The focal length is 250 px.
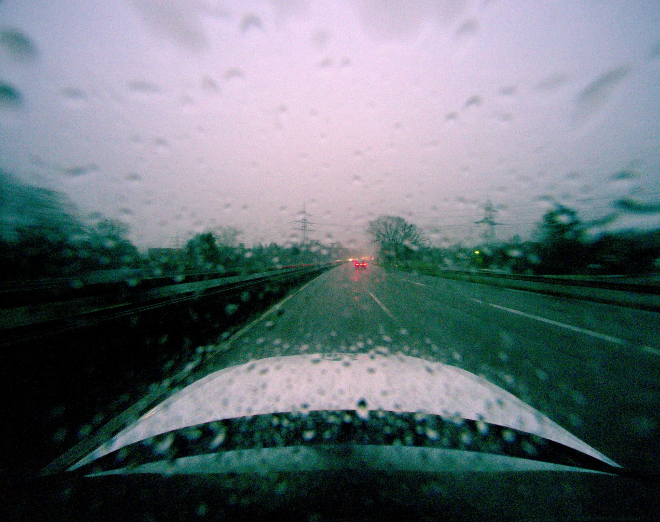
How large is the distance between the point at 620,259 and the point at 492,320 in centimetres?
5135

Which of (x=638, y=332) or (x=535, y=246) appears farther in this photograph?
(x=535, y=246)

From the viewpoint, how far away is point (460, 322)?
242 inches

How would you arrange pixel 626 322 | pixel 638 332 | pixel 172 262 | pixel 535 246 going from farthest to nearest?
1. pixel 535 246
2. pixel 172 262
3. pixel 626 322
4. pixel 638 332

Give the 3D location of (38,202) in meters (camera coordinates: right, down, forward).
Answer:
(-19.74, -3.77, 16.47)

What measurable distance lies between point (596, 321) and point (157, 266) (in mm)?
37808

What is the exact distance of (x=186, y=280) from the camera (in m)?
5.65

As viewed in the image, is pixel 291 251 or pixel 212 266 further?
pixel 212 266

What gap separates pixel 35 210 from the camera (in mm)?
16314

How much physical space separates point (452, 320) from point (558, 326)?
2248 mm

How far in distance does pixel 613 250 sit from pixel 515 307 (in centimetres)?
3975

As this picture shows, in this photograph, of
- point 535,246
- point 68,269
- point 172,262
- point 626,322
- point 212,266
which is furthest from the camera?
point 535,246

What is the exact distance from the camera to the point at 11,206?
15.1 metres

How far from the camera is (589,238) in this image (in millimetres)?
42111

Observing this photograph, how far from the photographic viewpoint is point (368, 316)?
22.1ft

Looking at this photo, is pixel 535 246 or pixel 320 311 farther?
pixel 535 246

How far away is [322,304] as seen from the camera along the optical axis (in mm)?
8577

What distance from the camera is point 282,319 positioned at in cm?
655

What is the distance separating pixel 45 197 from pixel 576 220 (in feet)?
225

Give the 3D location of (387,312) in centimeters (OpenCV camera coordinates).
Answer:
(159, 158, 746)

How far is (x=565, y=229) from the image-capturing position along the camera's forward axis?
4400 centimetres

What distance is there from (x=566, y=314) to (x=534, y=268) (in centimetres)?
4650

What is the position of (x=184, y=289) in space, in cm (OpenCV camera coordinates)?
(-361, 71, 593)
